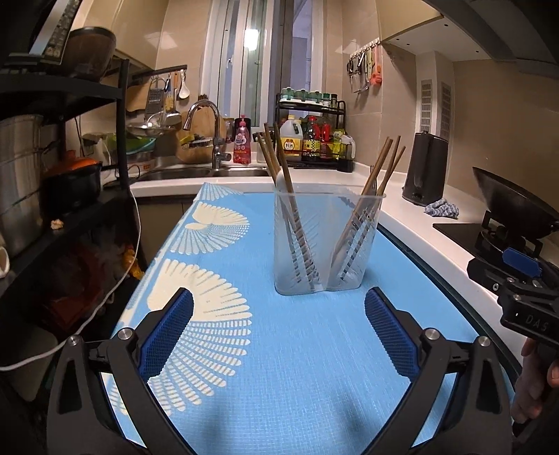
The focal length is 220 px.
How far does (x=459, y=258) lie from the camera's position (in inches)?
11.76

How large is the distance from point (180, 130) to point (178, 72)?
0.393 meters

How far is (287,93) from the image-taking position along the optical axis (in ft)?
3.308

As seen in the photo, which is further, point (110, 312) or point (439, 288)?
point (110, 312)

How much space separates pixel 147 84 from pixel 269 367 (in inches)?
59.57

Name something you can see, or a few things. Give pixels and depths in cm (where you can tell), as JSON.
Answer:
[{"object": "blue patterned mat", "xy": [296, 368], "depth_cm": 19.4}, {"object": "clear utensil holder", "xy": [326, 240]}]

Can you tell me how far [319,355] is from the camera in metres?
0.209

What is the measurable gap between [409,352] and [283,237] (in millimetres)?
225

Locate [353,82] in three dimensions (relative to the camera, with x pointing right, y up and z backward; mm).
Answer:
(415, 822, -962)

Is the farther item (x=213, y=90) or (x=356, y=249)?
(x=213, y=90)

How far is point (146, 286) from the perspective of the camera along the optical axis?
0.273 metres

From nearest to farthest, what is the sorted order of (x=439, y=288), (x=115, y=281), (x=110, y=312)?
(x=439, y=288), (x=110, y=312), (x=115, y=281)

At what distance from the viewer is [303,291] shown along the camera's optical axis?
31.0cm

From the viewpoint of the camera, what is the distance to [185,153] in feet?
3.602

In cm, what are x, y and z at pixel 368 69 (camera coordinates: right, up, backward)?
(43.6, 77.5, -78.0)

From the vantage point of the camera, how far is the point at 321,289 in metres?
0.314

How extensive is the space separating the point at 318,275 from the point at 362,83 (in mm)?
1066

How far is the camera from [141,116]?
3.309 feet
